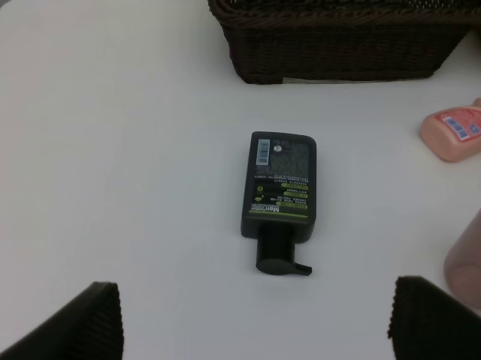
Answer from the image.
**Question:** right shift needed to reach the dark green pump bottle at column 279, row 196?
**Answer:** Yes.

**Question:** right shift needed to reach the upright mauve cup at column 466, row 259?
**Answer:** Yes.

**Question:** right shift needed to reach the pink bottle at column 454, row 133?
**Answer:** Yes.

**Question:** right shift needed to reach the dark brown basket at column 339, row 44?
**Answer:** Yes.

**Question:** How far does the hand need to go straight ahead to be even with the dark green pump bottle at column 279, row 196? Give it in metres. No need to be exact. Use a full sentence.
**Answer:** Counting only the direction the gripper points, the dark green pump bottle at column 279, row 196 is ahead of the jaw tips by 0.26 metres.

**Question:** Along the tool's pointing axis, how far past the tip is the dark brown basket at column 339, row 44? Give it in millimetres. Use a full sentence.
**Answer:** The fingertips would draw even with the dark brown basket at column 339, row 44 after a forward move of 387 millimetres.

